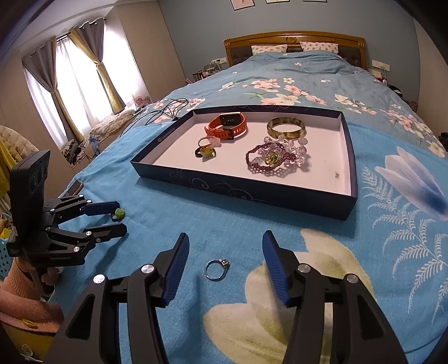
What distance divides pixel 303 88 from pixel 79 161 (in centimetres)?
219.9

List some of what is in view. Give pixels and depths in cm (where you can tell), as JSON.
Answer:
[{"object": "silver ring", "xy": [217, 268]}, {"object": "phone", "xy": [74, 187]}, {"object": "green flower", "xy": [119, 214], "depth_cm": 20.2}, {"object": "orange watch", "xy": [228, 125]}, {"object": "dark blue tray", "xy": [240, 190], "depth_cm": 16.7}, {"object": "bangle", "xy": [285, 128]}]

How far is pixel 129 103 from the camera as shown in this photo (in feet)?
6.937

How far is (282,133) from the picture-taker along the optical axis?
0.743 feet

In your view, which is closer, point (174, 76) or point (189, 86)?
point (189, 86)

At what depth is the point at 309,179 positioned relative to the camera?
6.75 inches

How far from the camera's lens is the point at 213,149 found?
0.242m

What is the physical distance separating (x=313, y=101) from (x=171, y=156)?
0.511 m

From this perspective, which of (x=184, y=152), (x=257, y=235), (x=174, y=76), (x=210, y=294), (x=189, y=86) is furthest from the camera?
(x=174, y=76)

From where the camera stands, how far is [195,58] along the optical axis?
6.842 ft

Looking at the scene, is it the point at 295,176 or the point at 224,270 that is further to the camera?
the point at 295,176

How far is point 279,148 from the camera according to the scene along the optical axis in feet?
0.665

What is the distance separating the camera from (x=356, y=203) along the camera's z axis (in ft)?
0.443

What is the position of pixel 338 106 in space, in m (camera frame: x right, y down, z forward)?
(0.407, -0.314, 0.457)

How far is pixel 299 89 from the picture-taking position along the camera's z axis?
61.7 centimetres

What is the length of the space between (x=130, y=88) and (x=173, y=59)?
2.778 ft

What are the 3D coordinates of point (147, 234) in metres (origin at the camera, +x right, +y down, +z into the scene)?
(-0.087, 0.046, 0.176)

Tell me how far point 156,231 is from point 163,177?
7.9 cm
